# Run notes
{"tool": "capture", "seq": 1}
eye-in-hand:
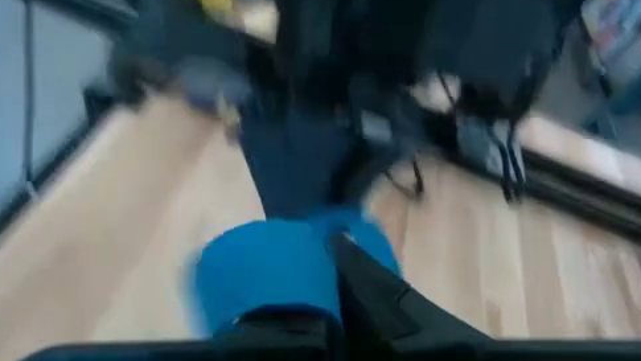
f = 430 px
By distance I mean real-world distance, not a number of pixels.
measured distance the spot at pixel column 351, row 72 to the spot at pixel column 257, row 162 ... 5 centimeters
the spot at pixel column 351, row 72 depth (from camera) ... 17 centimeters
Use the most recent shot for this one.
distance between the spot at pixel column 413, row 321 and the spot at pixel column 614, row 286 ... 54 centimeters
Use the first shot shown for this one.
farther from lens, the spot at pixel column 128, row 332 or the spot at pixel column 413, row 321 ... The spot at pixel column 128, row 332
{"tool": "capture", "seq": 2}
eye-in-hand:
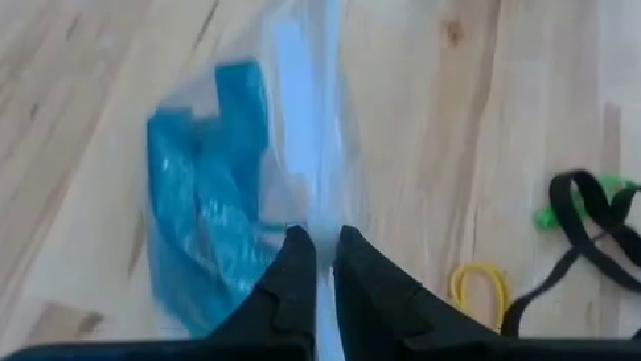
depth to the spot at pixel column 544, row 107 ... 30 centimeters
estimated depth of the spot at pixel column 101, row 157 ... 21 centimeters
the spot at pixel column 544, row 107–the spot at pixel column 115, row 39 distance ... 28 centimeters
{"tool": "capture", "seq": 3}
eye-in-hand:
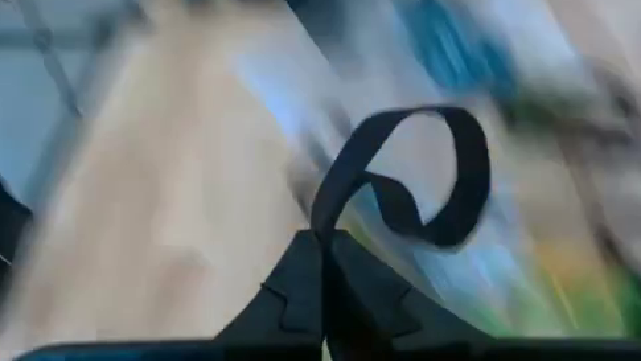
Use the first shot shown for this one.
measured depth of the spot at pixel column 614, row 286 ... 49 centimeters
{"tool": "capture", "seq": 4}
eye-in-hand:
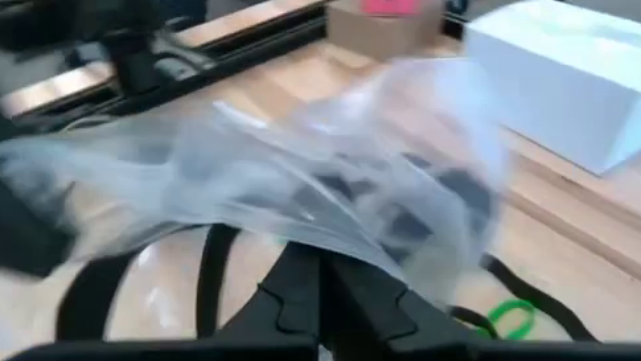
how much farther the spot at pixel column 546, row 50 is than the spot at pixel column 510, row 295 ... 8 centimeters
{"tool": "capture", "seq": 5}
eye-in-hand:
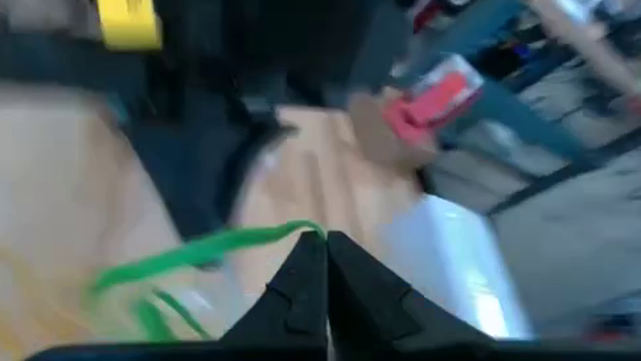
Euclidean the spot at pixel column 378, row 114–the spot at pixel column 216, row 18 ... 43 centimeters
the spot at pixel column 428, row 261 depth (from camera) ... 44 centimeters
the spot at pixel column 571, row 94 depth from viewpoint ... 387 centimeters
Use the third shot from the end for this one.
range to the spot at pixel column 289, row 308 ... 7 centimeters
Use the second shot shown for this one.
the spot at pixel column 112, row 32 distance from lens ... 23 centimeters
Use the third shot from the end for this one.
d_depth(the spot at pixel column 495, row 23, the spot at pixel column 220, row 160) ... 10 centimeters
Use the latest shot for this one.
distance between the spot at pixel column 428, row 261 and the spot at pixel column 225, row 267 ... 21 centimeters
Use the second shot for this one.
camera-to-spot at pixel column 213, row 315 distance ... 17 centimeters
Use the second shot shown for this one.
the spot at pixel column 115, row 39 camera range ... 23 centimeters
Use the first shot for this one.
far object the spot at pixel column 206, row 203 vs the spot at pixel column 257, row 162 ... The spot at pixel column 206, row 203
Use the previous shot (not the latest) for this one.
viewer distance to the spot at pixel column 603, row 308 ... 28 centimeters
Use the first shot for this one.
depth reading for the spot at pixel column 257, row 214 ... 40 centimeters
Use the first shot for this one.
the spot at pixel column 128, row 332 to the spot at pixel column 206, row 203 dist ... 13 centimeters
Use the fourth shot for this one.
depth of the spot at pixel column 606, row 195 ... 35 centimeters
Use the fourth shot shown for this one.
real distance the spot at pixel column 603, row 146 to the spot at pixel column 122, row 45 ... 46 centimeters
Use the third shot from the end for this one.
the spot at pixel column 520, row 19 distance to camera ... 45 centimeters
